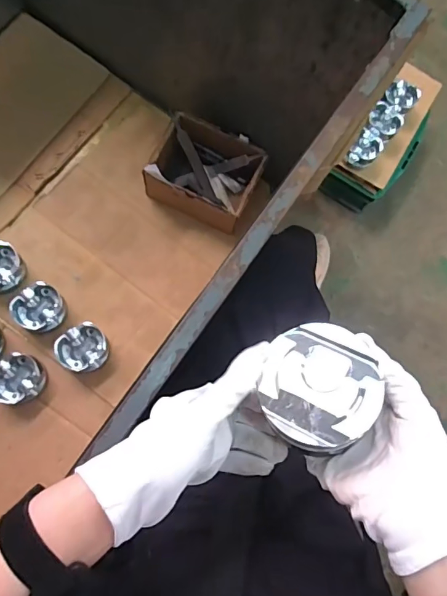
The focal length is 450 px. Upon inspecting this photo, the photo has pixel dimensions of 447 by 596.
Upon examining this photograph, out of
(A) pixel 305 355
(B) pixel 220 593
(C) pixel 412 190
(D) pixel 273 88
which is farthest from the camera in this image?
(C) pixel 412 190

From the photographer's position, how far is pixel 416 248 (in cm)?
117.5

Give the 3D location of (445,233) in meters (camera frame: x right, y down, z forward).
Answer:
(0.590, -0.173, 1.190)

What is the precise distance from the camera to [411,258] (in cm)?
116.6

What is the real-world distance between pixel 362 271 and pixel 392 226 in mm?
158

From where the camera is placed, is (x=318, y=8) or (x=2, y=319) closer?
(x=318, y=8)

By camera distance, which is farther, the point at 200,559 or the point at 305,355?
the point at 200,559

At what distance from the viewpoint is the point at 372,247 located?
45.59 inches

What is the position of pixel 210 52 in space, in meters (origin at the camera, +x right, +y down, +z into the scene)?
(-0.020, -0.396, 0.721)

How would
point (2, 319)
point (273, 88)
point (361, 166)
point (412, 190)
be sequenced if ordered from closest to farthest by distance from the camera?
point (273, 88)
point (2, 319)
point (361, 166)
point (412, 190)

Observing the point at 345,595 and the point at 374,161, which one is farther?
the point at 374,161

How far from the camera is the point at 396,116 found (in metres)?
1.034

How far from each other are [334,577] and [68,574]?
0.845 feet

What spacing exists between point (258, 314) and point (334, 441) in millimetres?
212

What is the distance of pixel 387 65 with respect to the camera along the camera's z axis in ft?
1.547

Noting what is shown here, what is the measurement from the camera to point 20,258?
0.814 m

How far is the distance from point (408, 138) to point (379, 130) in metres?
0.081

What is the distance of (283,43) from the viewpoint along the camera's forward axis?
0.613 metres

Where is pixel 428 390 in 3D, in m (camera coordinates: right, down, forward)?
(0.499, 0.226, 1.090)

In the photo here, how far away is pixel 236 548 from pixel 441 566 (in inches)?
6.68

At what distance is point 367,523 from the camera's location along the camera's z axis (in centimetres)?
28.4

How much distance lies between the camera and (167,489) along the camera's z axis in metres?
0.261

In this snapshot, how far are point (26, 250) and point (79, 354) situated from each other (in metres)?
0.219
